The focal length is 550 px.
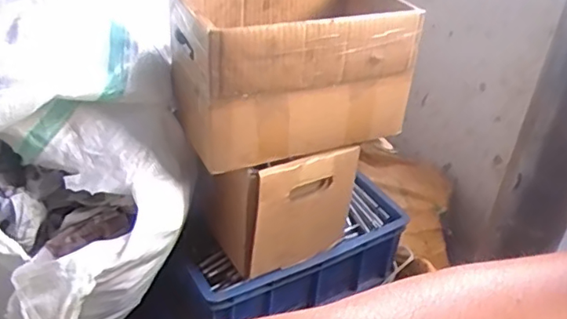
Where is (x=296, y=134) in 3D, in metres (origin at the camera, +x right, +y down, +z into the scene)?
(0.018, -0.035, 0.741)

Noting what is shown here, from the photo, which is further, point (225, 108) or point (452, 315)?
point (225, 108)

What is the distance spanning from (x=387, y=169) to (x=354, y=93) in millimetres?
556

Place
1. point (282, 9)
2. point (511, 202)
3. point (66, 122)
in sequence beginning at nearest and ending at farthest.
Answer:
point (511, 202), point (66, 122), point (282, 9)

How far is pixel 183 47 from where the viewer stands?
0.718m

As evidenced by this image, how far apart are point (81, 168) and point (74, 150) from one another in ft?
0.082

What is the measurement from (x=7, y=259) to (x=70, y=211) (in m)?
0.094

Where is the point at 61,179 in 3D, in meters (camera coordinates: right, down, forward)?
(-0.286, 0.025, 0.736)

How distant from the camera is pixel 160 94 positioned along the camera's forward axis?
761 millimetres

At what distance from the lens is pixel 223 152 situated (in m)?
0.717

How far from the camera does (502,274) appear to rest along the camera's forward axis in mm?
273

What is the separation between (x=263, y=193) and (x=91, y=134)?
0.773 feet

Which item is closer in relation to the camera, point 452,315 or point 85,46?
point 452,315

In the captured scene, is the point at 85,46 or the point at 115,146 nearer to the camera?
the point at 115,146

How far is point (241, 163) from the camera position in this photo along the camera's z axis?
0.738 meters

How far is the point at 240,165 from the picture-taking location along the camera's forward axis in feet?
2.418

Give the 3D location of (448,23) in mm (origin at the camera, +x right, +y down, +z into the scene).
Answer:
(371, -306, 1191)

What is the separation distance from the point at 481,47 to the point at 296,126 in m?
0.601

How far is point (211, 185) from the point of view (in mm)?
813

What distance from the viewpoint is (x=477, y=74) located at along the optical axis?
115.4cm

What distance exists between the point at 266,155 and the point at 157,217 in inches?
6.30

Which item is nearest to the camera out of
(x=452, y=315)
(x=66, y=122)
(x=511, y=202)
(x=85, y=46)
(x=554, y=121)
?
(x=452, y=315)

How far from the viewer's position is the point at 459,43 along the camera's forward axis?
3.881ft
